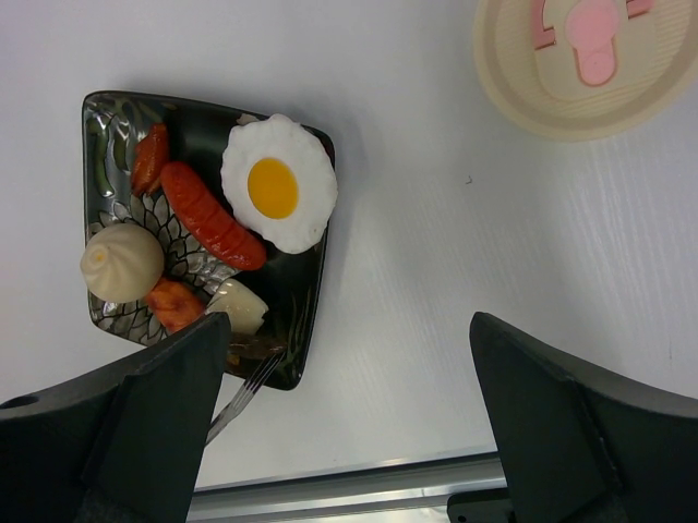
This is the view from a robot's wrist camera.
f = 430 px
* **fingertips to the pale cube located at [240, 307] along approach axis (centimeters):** 8.9
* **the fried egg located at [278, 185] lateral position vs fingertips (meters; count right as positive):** -0.045
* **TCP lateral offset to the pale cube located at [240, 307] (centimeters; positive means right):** -7.7
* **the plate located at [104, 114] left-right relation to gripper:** left
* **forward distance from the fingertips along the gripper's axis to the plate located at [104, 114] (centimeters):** 19.0
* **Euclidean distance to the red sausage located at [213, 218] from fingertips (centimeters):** 17.4
